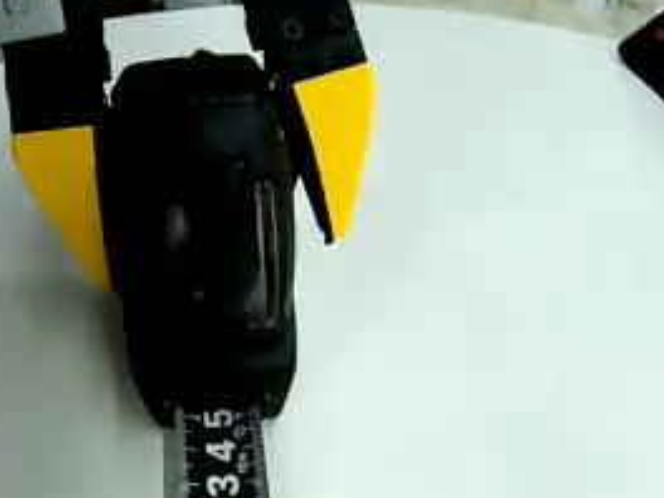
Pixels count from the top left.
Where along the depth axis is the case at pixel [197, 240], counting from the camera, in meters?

0.11

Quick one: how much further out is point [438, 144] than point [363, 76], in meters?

0.15

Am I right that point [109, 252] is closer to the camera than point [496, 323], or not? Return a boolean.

True

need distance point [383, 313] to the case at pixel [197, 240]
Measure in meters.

0.09

